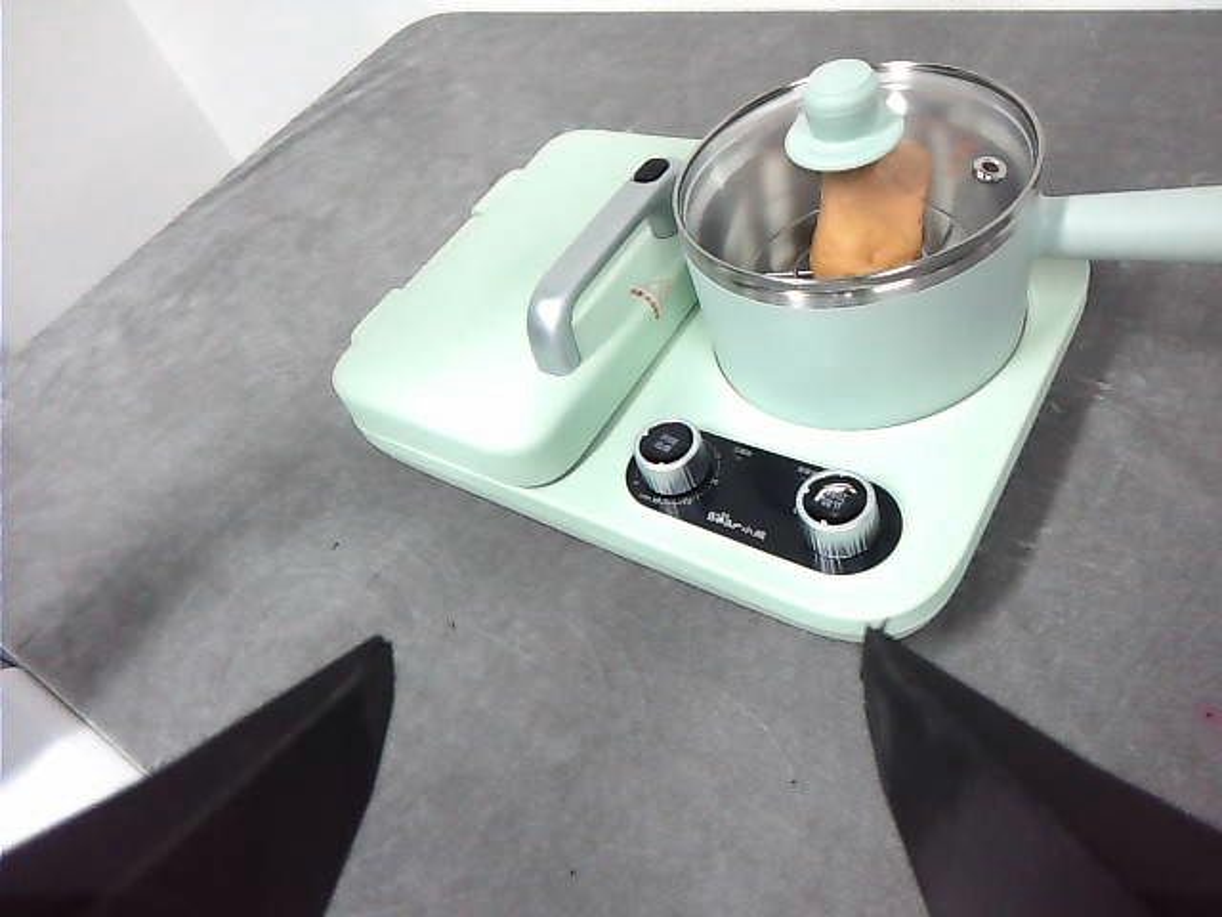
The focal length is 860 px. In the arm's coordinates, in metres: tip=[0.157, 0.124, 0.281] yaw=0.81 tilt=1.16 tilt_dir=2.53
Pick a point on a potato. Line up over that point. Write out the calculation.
Potato: pixel (869, 213)
Going straight down, the gripper lands: below the image
Error right in the image ≈ 0.071 m
Error up in the image ≈ 0.271 m
Image right, in the arm's axes = (cos(yaw), sin(yaw)) = (cos(0.81), sin(0.81)) = (0.689, 0.724)
Image up, in the arm's axes = (-sin(yaw), cos(yaw)) = (-0.724, 0.689)
Move = error right × image right + error up × image up = 0.071 × (0.689, 0.724) + 0.271 × (-0.724, 0.689) = (-0.147, 0.238) m
Target = tip + move = (0.157, 0.124) + (-0.147, 0.238) = (0.010, 0.362) m
Length of the move = √((-0.147)² + 0.238²) = 0.280 m
Lined up already (within 0.02 m)? 0.280 ≥ 0.02, so no
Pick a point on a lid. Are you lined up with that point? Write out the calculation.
Lid: pixel (863, 161)
Going straight down, the gripper lands: below the image
Error right in the image ≈ 0.072 m
Error up in the image ≈ 0.271 m
Image right, in the arm's axes = (cos(yaw), sin(yaw)) = (cos(0.81), sin(0.81)) = (0.689, 0.724)
Image up, in the arm's axes = (-sin(yaw), cos(yaw)) = (-0.724, 0.689)
Move = error right × image right + error up × image up = 0.072 × (0.689, 0.724) + 0.271 × (-0.724, 0.689) = (-0.147, 0.239) m
Target = tip + move = (0.157, 0.124) + (-0.147, 0.239) = (0.010, 0.363) m
Length of the move = √((-0.147)² + 0.239²) = 0.281 m
Lined up (within 0.02 m)? 0.281 ≥ 0.02, so no
